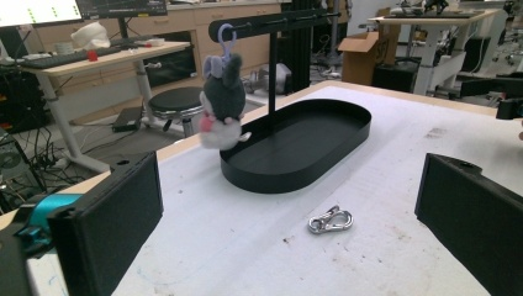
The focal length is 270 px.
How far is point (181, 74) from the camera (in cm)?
283.9
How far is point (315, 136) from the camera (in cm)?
46.3
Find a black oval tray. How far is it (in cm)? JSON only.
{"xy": [296, 144], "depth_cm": 44.0}
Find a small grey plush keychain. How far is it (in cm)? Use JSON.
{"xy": [222, 102], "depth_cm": 34.3}
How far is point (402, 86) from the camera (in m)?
2.048
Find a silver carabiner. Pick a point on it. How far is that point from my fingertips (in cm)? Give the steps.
Where the fingertips would meet: at (286, 162), depth ~ 11.2 cm
Silver carabiner: at (331, 220), depth ~ 28.9 cm
Forward = object depth - fingertip depth = 28.9 - 11.2 = 17.7 cm
Right of the fingertips ~ 6.6 cm
Down from the fingertips ~ 7.3 cm
Straight-line distance = sqrt(forward**2 + right**2 + down**2) = sqrt(17.7**2 + 6.6**2 + 7.3**2) = 20.3 cm
